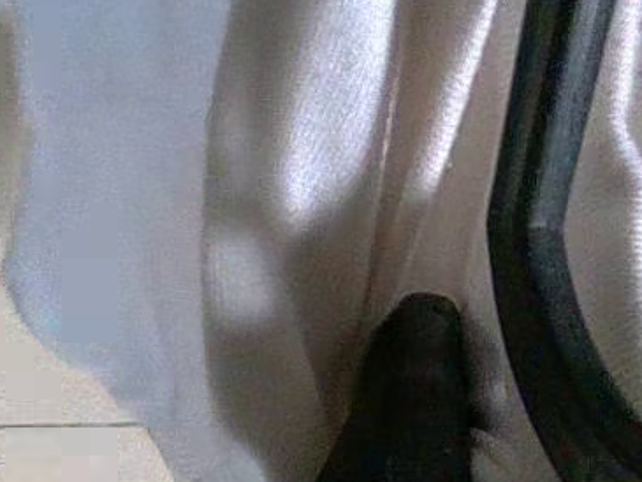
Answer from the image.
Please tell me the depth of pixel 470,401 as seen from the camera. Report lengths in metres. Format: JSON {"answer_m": 0.070}
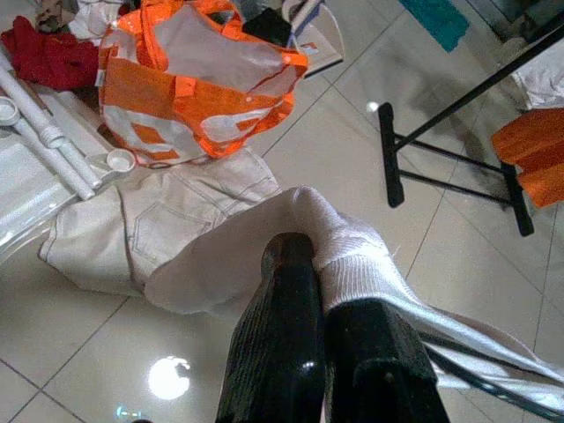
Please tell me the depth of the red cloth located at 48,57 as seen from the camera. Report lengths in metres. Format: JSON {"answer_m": 0.739}
